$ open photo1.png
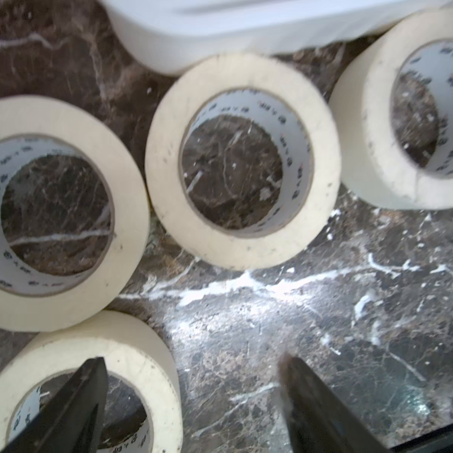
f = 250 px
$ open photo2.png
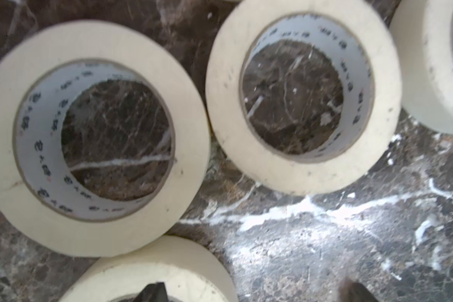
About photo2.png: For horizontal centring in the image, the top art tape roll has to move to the right.
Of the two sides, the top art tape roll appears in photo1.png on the left.
